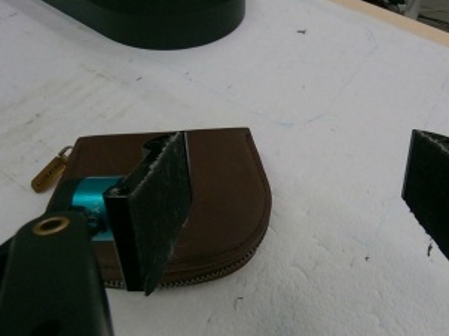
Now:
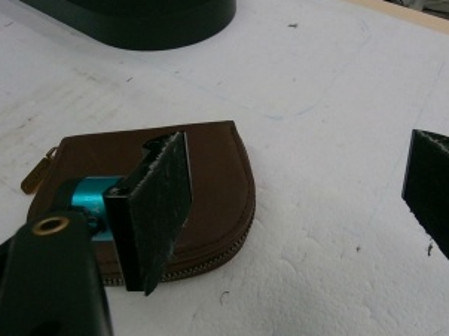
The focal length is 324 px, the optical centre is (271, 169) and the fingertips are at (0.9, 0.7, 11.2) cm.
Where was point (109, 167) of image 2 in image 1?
[125, 169]
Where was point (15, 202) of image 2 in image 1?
[26, 201]
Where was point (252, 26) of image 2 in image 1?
[261, 29]
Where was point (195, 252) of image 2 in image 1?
[213, 258]
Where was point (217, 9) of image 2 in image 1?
[228, 11]
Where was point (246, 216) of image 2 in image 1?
[263, 224]
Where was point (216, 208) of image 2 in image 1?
[234, 216]
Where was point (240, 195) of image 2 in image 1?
[257, 203]
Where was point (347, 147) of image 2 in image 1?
[355, 157]
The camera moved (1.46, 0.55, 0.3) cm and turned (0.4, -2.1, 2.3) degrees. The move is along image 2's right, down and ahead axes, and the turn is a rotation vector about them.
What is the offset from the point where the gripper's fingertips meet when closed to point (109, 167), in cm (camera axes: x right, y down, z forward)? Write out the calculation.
Same point in image 1: (125, 169)
Lens distortion: small
Corrected for the turn = (125, 169) rotated by (-0.4, 2.1, -2.3) degrees = (139, 177)
Shift in x = 139 − 109 = 30 px
Pixels from centre = 139 − 271 = -132 px
Depth = (focal length × move right − pixels from centre × move ahead) / shift = (324 × 1.46 − (-132) × 0.3) / 30 = (473.04 − (-39.6)) / 30 = 512.64 / 30 = 17.1 cm
Right of the camera = (x − centre x) × depth / focal length = (109 − 271) × 17.1 / 324 = -8.6 cm
Down from the camera = (y − centre y) × depth / focal length = (167 − 169) × 17.1 / 324 = -0.1 cm
From the fingertips = (right, down, depth) − fingertips = (-8.6, -0.1, 17.1) − (0.9, 0.7, 11.2) = (-9.5, -0.8, 5.9) cm
Is that point where the fingertips would close? no
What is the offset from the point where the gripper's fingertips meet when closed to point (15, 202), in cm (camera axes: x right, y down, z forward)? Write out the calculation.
Same point in image 1: (26, 201)
Lens distortion: small
Corrected for the turn = (26, 201) rotated by (-0.4, 2.1, -2.3) degrees = (45, 212)
Shift in x = 45 − 15 = 30 px
Pixels from centre = 45 − 271 = -226 px
Depth = (focal length × move right − pixels from centre × move ahead) / shift = (324 × 1.46 − (-226) × 0.3) / 30 = (473.04 − (-67.8)) / 30 = 540.84 / 30 = 18.0 cm
Right of the camera ≈ -14.4 cm
Down from the camera ≈ 1.9 cm
From the fingertips = (right, down, depth) − fingertips = (-14.4, 1.9, 18.0) − (0.9, 0.7, 11.2) = (-15.3, 1.2, 6.8) cm
Is that point where the fingertips would close? no
